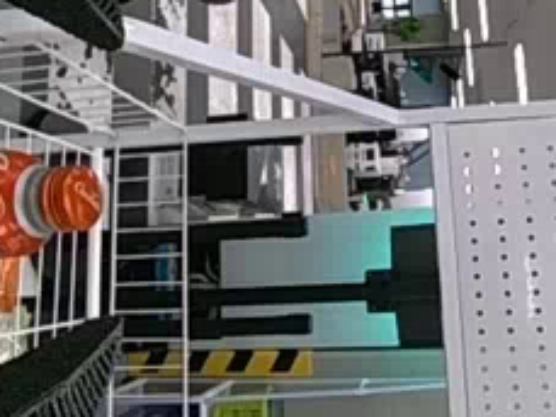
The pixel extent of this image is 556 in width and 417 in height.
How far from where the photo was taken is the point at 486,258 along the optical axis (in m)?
0.453

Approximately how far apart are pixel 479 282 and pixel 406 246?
3.206 feet

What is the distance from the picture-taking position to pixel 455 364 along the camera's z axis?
451mm

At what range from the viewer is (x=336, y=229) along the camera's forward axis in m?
2.173

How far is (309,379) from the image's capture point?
2019 millimetres

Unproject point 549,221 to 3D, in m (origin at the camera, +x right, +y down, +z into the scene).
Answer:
(0.240, 0.012, 0.442)

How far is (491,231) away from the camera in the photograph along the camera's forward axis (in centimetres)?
45.4

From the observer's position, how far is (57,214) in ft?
0.934

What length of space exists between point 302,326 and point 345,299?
31.2 cm

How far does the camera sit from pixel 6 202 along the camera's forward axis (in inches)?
10.97

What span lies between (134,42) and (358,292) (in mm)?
1126

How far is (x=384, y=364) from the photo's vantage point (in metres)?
2.040

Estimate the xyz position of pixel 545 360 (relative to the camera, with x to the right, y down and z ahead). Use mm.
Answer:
(229, 130, 434)

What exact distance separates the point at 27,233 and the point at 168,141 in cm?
27.2

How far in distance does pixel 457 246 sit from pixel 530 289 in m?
0.072

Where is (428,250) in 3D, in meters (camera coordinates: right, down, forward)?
(0.406, 0.114, 1.389)

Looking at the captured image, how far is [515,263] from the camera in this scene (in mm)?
447
